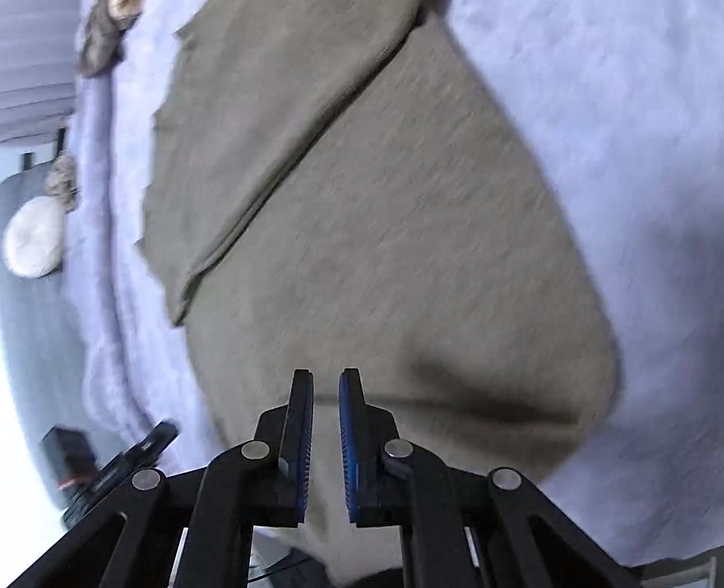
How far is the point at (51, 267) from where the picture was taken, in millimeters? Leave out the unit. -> 999
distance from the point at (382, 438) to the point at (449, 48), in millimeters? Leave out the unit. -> 130
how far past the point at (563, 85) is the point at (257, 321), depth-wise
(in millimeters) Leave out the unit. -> 146
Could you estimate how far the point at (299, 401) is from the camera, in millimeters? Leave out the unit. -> 103
